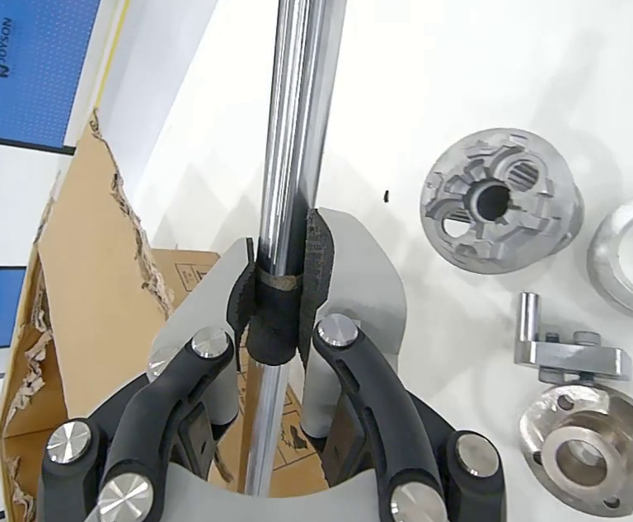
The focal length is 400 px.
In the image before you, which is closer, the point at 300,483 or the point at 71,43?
the point at 300,483

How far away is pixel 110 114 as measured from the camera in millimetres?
2362

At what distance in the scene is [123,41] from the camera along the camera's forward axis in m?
2.24

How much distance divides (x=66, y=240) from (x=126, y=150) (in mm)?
2268

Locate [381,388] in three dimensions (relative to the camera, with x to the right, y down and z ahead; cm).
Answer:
(1.1, 2.5, 7.8)

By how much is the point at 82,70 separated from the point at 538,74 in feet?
10.21

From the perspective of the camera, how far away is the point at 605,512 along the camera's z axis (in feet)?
0.53

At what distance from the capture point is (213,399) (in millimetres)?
86

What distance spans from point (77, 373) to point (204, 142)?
289mm

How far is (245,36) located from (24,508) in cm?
54.3

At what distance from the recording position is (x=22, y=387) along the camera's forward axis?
38.8 centimetres

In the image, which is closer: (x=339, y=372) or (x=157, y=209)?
(x=339, y=372)

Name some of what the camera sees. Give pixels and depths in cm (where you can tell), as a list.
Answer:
- open cardboard box (49,306)
- toothed hub (499,210): 15.6 cm
- polished steel rod (302,110): 10.2 cm
- small bracket (569,358): 17.0 cm
- flanged disc (594,449): 16.4 cm

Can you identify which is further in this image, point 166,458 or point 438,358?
point 438,358

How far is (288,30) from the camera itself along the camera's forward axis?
94 mm

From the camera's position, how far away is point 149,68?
197.1 cm

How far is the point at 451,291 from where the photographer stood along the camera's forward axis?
0.23 metres

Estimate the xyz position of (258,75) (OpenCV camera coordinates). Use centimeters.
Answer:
(-5.7, -17.1, 34.9)
